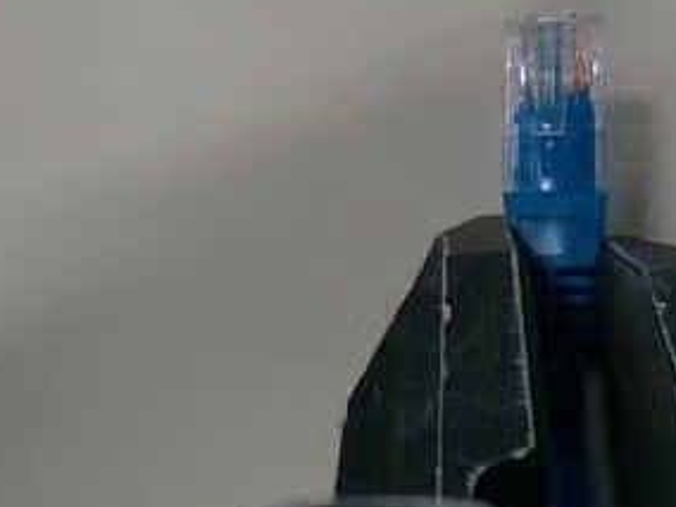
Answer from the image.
Q1. is pixel [482, 386] behind pixel [596, 196] depth-wise
Answer yes or no.
A1. No

Q2. Need depth of pixel [548, 234] from the camera. A rough figure will do.
A2. About 10 centimetres

Q3. Find the distance between pixel [489, 453] and the camera. A rough figure will do.
A3. About 6 centimetres

Q4. Taking 20 centimetres as the threshold, is pixel [541, 58] beyond it from the camera? Answer yes or no.
A4. No

Q5. What's the distance to pixel [462, 403] from the camera position? A rough figure will do.
A5. About 7 centimetres

Q6. What distance separates pixel [474, 113] from the camera? A rough figure will do.
A6. About 11 centimetres

Q7. If I drew a straight line from pixel [474, 113] to pixel [482, 386], how long would it be? A rough figure will do.
A7. About 5 centimetres

